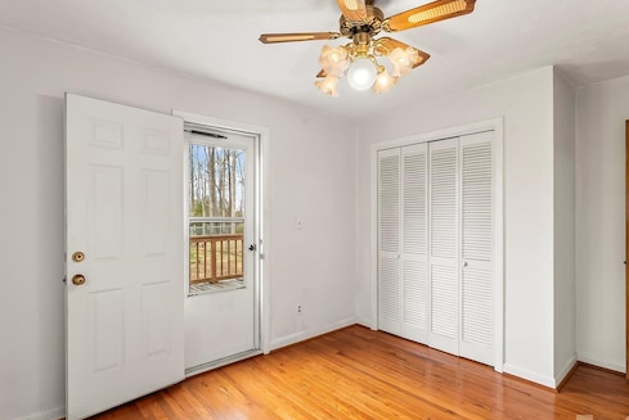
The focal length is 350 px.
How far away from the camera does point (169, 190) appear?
258 cm

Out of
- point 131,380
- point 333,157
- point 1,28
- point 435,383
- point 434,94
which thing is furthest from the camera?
point 333,157

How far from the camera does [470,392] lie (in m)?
2.64

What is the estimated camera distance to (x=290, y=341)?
348 cm

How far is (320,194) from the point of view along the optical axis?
3.80m

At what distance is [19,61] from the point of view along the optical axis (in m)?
2.04

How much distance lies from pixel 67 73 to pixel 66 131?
43 centimetres

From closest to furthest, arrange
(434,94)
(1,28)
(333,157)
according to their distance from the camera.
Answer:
(1,28) → (434,94) → (333,157)

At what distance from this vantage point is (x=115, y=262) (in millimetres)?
2290

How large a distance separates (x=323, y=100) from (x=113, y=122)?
6.20ft

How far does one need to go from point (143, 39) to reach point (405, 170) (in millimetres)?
2617

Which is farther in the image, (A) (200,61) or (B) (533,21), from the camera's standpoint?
(A) (200,61)

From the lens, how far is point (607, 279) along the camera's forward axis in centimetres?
309

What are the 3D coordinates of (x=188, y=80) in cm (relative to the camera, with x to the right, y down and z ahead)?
(-102, -104, 279)

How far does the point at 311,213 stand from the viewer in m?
3.70

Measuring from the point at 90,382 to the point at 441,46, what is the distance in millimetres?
3140

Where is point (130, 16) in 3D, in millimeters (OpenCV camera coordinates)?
(-1021, -1072, 1911)

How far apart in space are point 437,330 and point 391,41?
2730 mm

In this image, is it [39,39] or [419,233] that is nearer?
[39,39]

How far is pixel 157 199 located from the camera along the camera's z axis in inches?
99.0

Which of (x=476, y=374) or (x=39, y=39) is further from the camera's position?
(x=476, y=374)

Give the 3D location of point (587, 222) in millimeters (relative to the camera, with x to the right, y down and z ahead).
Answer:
(2363, 115, 3185)

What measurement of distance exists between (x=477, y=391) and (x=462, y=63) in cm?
242
